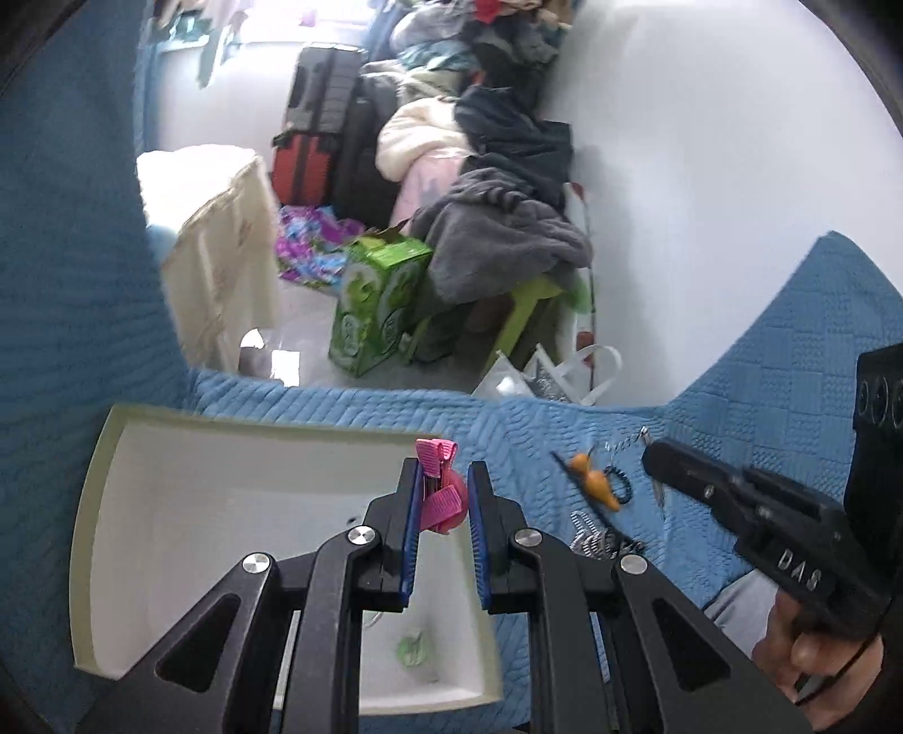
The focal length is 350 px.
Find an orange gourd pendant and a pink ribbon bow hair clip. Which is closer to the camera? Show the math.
Orange gourd pendant: at (596, 480), depth ~ 36.8 cm
Pink ribbon bow hair clip: at (439, 487), depth ~ 12.2 cm
Compare the depths: 12.2 < 36.8
Closer to the camera: pink ribbon bow hair clip
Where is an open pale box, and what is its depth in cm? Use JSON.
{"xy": [187, 497], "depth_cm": 23.1}
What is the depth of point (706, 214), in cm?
53.2
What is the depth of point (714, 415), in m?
0.459
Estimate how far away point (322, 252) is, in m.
1.198
